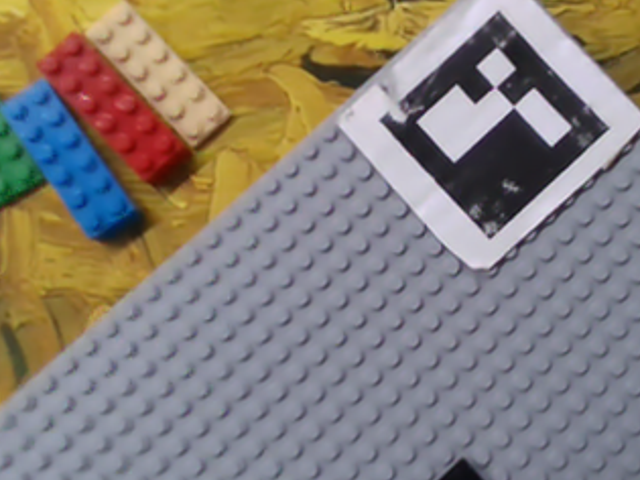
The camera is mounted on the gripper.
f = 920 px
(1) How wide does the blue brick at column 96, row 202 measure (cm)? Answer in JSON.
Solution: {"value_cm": 1.6}
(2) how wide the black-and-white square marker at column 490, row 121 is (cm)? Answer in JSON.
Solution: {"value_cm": 7.1}
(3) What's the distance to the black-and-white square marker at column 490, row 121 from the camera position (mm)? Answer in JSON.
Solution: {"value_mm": 284}
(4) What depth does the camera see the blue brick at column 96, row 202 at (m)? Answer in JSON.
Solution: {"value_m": 0.273}
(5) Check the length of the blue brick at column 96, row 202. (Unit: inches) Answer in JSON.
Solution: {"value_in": 2.0}
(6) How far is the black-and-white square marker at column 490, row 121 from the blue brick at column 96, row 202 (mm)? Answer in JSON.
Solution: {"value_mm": 121}
